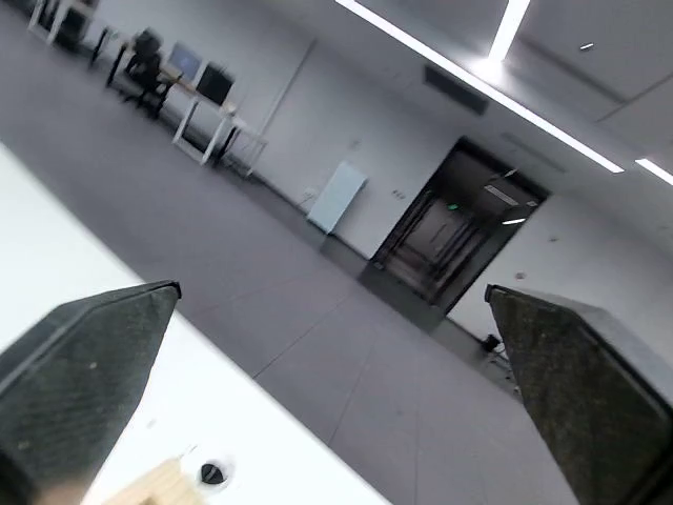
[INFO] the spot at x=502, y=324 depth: 88 millimeters.
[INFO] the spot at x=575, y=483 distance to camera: 61 millimeters.
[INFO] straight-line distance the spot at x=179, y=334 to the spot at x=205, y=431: 147 millimeters.
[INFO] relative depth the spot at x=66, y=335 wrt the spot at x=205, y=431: -278 millimeters.
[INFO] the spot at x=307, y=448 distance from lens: 391 millimeters.
